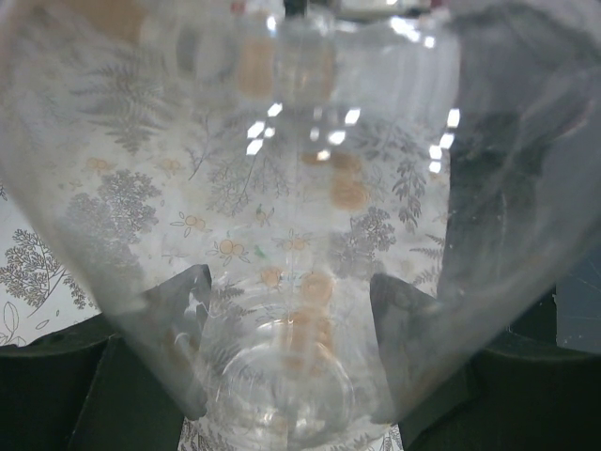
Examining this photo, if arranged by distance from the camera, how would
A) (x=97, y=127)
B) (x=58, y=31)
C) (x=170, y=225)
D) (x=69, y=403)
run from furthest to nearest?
(x=58, y=31) > (x=97, y=127) > (x=170, y=225) > (x=69, y=403)

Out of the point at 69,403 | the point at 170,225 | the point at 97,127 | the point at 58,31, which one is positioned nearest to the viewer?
the point at 69,403

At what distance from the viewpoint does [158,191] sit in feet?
0.805

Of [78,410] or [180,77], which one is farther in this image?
[180,77]

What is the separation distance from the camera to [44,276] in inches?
10.19

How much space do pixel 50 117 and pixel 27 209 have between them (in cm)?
6.9

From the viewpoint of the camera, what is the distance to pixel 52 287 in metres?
0.258

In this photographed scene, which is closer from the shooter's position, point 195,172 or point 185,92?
point 195,172

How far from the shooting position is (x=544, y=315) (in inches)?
13.89

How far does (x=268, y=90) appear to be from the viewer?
11.17 inches

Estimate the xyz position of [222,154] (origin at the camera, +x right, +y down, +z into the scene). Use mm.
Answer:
(-49, -52, 256)

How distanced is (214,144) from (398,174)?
0.446 feet

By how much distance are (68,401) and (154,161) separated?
210 mm

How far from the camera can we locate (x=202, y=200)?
0.799 ft

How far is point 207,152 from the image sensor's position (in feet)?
0.840

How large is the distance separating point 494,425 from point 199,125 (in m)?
0.249

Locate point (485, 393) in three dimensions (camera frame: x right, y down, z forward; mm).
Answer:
(37, 31, 69)

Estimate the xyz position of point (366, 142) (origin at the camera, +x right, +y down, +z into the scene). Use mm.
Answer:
(56, -66, 282)

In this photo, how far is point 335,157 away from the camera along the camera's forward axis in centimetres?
27.3

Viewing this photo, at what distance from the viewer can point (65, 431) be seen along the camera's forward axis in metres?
0.065

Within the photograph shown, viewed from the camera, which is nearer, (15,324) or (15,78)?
(15,324)

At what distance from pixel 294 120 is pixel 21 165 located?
0.676 feet

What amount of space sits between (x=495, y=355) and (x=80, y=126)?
0.290 metres
